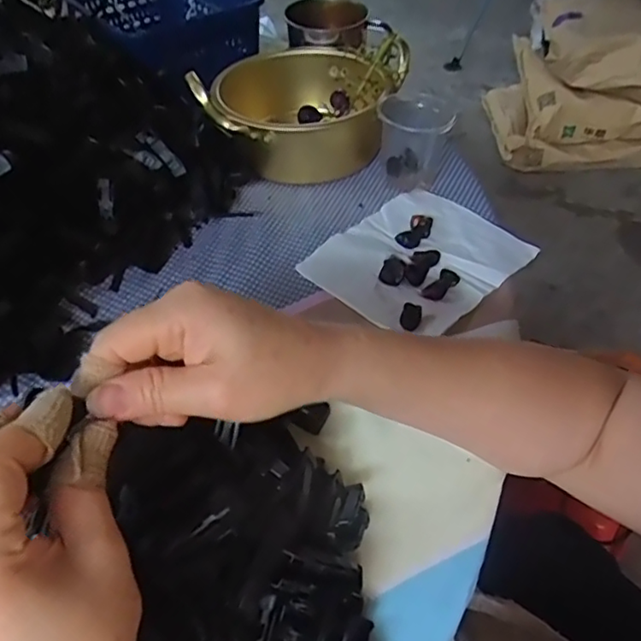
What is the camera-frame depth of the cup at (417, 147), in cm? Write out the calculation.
Edges: (410, 92), (410, 190)
Actual size across the line of sight ≈ 9.1 cm
Apparent size = 190 − 92 = 98 px
Focal length ≈ 600 px
Distance from the camera = focal length × actual size / apparent size = 600 × 9.1 / 98 = 55.7 cm
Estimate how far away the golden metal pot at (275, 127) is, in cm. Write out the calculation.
Edges: (184, 79), (409, 47)
Actual size across the line of sight ≈ 22.6 cm
Apparent size = √((409 − 184)² + (79 − 47)²) = 227 px
Distance from the camera = focal length × actual size / apparent size = 600 × 22.6 / 227 = 59.7 cm
